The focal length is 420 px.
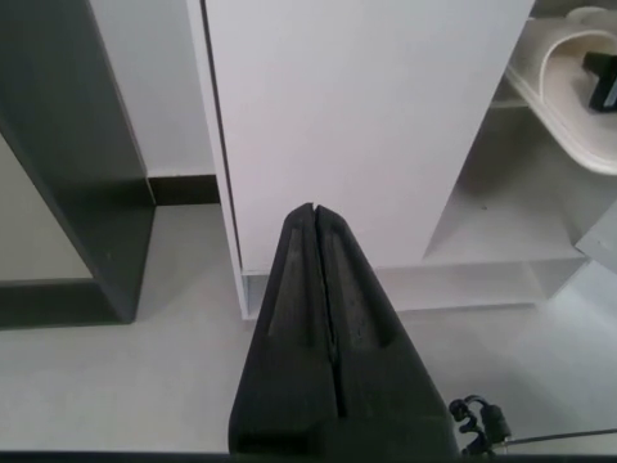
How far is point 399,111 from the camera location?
0.422 metres

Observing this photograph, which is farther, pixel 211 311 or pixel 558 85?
pixel 211 311

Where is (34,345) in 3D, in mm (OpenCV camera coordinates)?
(-463, 192, 670)

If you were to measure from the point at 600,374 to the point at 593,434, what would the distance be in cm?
10.1

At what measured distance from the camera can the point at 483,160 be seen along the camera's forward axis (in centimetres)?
75.6

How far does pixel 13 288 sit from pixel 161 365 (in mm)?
309

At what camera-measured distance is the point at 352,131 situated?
1.428 feet

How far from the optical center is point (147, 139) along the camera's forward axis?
29.80 inches

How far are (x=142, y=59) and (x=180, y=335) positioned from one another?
45.1 centimetres

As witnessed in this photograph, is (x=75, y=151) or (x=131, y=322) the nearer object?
(x=75, y=151)

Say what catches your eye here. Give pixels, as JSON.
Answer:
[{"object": "thin cable", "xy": [590, 432]}]

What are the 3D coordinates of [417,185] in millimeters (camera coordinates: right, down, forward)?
(127, -54, 506)

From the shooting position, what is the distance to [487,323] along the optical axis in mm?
741

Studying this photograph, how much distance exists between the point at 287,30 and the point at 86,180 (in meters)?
0.362

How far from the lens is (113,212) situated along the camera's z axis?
25.18 inches

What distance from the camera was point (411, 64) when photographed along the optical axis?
1.269 ft

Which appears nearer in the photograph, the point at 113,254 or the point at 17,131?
the point at 17,131

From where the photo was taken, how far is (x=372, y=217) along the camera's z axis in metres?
0.541
